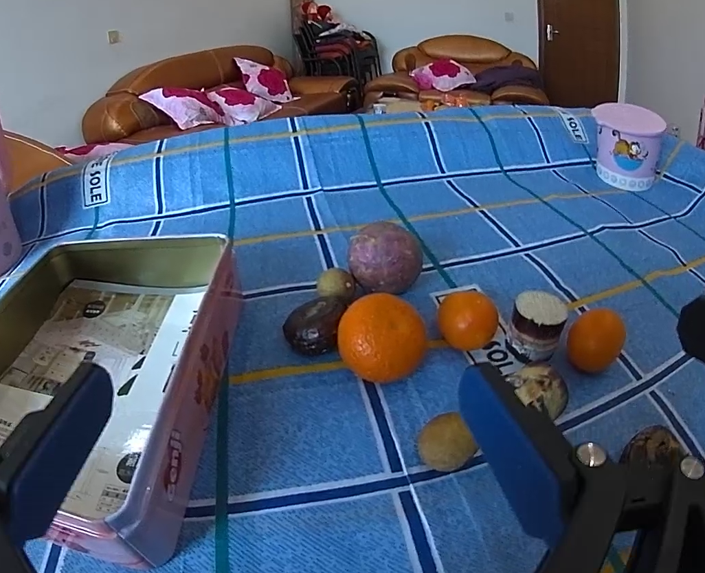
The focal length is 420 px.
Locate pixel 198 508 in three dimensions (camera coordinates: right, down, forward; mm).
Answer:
(-63, 100, 158)

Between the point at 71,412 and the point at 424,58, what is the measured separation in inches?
157.59

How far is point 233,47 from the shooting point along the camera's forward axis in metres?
2.863

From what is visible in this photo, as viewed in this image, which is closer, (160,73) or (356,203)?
(356,203)

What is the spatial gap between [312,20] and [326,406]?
13.690 ft

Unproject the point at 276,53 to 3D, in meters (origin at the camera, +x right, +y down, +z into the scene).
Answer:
(-0.695, -2.301, 3.672)

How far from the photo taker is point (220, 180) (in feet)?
1.366

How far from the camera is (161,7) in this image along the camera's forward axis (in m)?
2.295

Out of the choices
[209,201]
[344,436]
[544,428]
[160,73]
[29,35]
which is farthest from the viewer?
[160,73]

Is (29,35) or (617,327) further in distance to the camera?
(29,35)

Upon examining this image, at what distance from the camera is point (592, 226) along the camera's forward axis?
1.149 feet

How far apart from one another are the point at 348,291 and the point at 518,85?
351.1 centimetres

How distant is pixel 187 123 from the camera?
1.976m

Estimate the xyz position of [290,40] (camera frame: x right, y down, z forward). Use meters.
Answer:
(-0.583, -2.572, 3.852)

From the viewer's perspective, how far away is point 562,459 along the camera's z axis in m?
0.072

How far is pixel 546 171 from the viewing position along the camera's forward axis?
47.4cm

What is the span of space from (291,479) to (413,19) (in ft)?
14.501

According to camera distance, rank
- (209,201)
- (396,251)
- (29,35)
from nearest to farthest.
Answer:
(396,251) < (209,201) < (29,35)

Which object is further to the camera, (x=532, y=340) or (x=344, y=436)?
(x=532, y=340)

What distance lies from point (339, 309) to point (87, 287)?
0.199 metres

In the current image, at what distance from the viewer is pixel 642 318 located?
24.5cm

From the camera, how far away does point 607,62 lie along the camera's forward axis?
10.485 ft

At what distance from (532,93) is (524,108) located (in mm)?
3003
